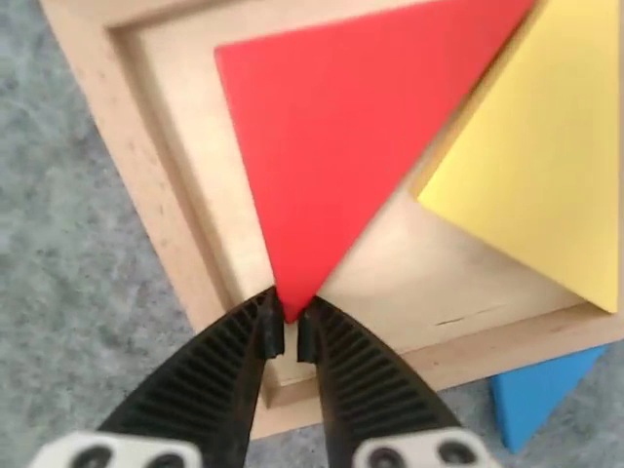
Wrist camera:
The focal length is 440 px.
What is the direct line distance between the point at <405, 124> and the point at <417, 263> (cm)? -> 4.0 centimeters
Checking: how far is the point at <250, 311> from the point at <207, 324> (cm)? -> 1.6 centimeters
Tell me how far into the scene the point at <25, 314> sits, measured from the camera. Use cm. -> 12.0 centimeters
